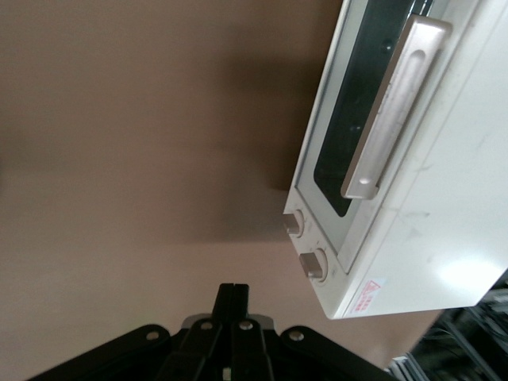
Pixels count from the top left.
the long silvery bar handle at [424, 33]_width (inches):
1.0
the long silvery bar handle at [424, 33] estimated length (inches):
5.2
